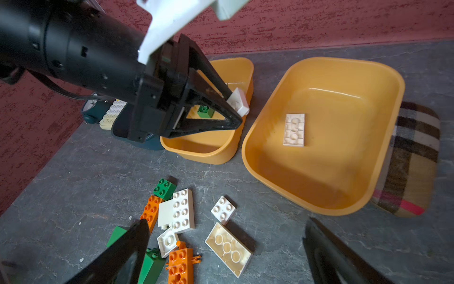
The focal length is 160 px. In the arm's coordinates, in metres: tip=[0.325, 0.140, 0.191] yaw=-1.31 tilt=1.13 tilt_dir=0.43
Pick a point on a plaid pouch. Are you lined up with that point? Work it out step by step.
Plaid pouch: pixel (412, 157)
Where the gripper would land, going straight down: (264, 251)
Error right in the picture ≈ 0.201 m
Error up in the picture ≈ 0.087 m
Picture right, in the arm's axes = (cos(yaw), sin(yaw)) = (cos(-1.31), sin(-1.31)) = (0.258, -0.966)
Picture up, in the arm's axes = (-sin(yaw), cos(yaw)) = (0.966, 0.258)
Move = error right × picture right + error up × picture up = 0.201 × (0.258, -0.966) + 0.087 × (0.966, 0.258) = (0.136, -0.172) m
Goal = tip + move = (0.325, 0.140) + (0.136, -0.172) = (0.461, -0.032) m
Length of the move = √(0.136² + (-0.172)²) = 0.219 m
Lined up (within 0.02 m)? 0.219 ≥ 0.02, so no
